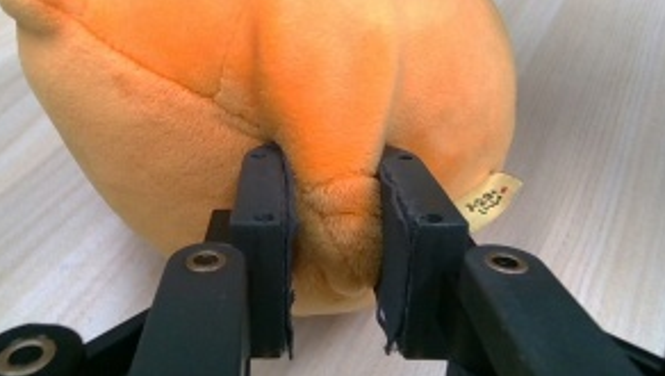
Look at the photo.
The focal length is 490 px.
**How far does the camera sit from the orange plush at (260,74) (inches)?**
3.5 inches

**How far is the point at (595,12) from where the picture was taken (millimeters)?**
287 millimeters

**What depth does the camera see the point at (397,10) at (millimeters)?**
94 millimeters

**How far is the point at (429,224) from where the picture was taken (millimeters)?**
75 millimeters

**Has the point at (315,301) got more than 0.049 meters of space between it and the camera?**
Yes

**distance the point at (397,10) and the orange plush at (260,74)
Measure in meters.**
0.029 meters

